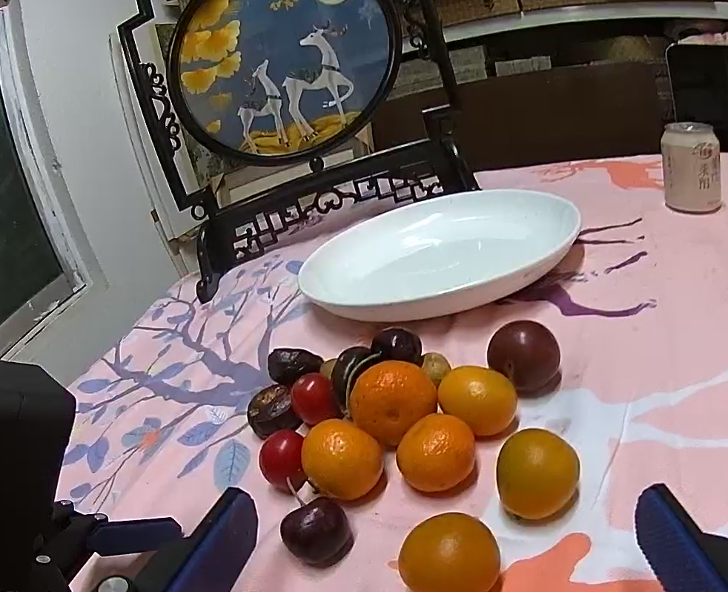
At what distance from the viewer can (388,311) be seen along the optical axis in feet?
1.024

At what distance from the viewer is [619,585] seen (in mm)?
121

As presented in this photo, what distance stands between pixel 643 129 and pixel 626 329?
1.026 metres

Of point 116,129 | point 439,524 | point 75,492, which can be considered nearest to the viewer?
point 439,524

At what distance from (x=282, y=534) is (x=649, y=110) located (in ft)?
4.059

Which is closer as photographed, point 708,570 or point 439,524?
point 708,570

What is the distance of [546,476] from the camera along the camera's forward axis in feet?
0.506

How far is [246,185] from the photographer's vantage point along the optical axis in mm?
1572

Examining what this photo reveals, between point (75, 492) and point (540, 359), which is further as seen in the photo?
point (75, 492)

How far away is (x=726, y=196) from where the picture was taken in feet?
1.261

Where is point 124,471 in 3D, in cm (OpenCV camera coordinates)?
(-19.1, 12.4, 29.9)

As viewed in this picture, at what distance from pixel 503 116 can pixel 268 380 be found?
109.3cm

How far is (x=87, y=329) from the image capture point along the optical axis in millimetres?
1255

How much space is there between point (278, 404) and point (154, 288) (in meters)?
1.365

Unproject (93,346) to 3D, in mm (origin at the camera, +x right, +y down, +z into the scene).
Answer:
(-870, 124, 1261)

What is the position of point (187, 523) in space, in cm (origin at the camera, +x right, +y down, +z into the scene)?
(-11.0, 12.7, 23.1)

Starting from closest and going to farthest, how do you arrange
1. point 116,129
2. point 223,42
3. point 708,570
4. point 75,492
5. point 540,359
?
1. point 708,570
2. point 540,359
3. point 75,492
4. point 223,42
5. point 116,129

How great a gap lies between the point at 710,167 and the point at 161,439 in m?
0.553

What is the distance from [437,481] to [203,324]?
0.390m

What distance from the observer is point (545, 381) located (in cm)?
22.7

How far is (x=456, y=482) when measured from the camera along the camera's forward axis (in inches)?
7.43

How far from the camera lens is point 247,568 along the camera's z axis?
189 millimetres

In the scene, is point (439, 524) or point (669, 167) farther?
point (669, 167)
